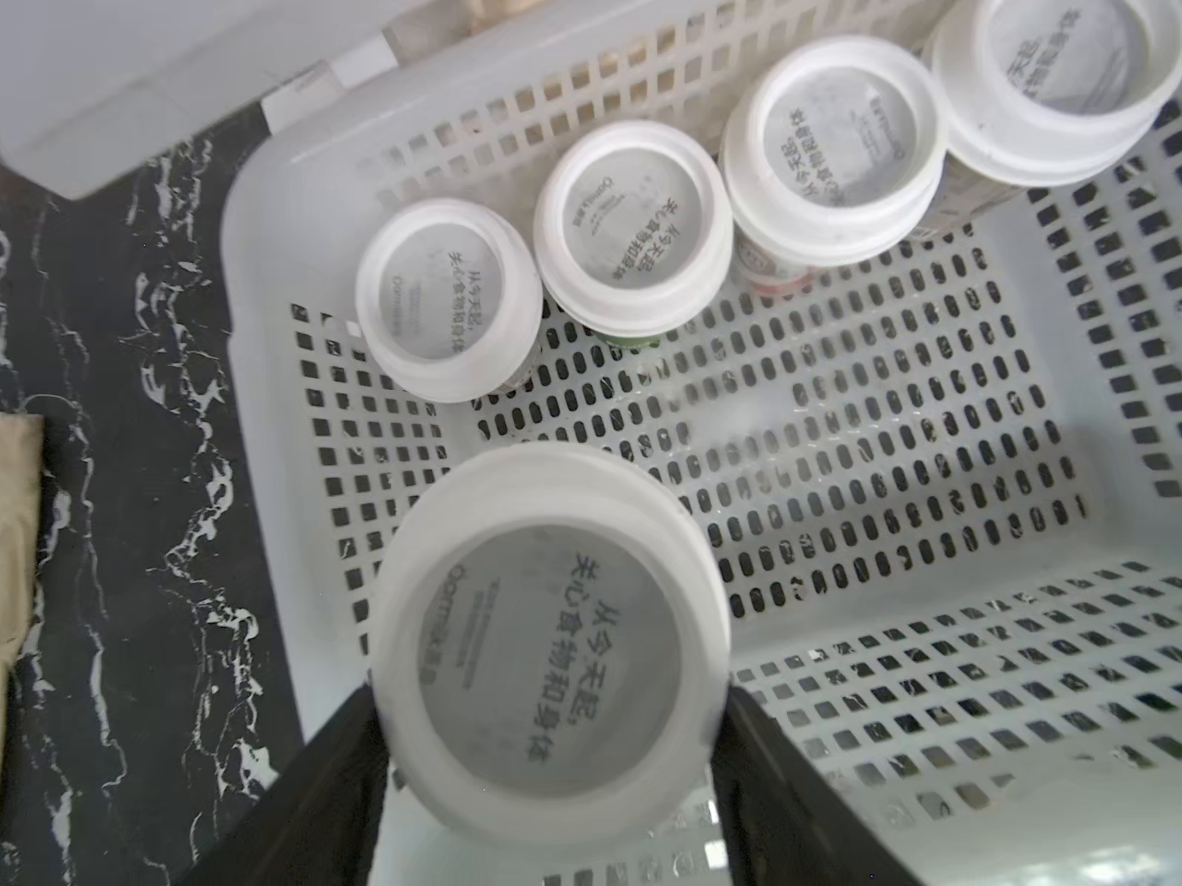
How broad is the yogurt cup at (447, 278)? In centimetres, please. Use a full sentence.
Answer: The true width of the yogurt cup at (447, 278) is 6.7 centimetres.
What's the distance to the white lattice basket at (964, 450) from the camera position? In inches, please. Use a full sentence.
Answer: The camera is separated from the white lattice basket at (964, 450) by 8.8 inches.
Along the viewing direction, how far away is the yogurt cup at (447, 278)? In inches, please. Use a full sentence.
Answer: The yogurt cup at (447, 278) sits 7.4 inches from the camera.
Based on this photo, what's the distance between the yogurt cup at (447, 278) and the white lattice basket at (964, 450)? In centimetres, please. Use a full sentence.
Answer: A straight line from the yogurt cup at (447, 278) to the white lattice basket at (964, 450) would be 23.7 centimetres long.
